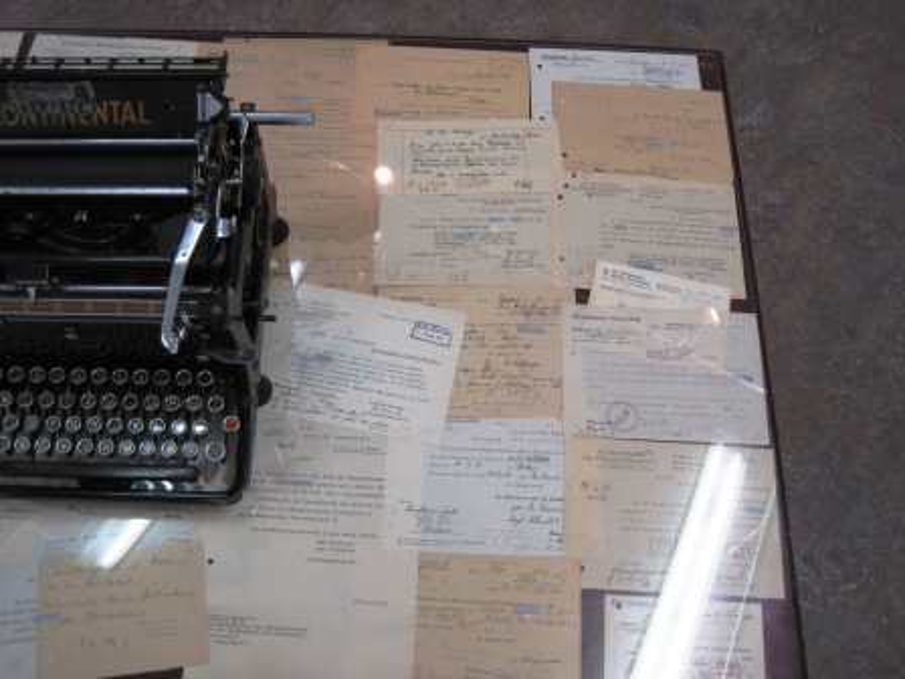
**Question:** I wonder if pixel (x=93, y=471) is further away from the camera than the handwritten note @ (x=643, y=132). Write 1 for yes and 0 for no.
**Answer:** 0

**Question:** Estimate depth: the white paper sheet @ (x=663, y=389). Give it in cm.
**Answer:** Roughly 122.1 centimetres.

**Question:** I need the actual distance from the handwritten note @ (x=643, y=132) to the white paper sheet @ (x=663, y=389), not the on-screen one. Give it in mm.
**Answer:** Roughly 291 millimetres.

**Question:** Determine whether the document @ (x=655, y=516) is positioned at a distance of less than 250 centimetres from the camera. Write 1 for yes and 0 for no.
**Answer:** 1

